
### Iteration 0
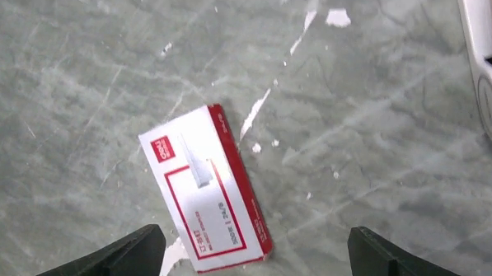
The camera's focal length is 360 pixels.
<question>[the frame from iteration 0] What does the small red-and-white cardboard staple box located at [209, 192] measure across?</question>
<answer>I'd estimate 4.0 cm.</answer>

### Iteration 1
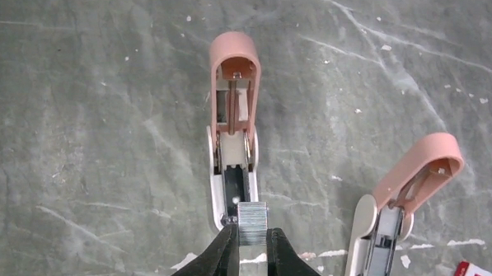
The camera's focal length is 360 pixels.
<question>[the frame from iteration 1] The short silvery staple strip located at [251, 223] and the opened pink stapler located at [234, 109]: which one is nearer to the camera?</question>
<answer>I'd say the short silvery staple strip.</answer>
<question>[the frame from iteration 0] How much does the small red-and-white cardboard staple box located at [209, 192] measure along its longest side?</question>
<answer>Somewhere around 7.0 cm.</answer>
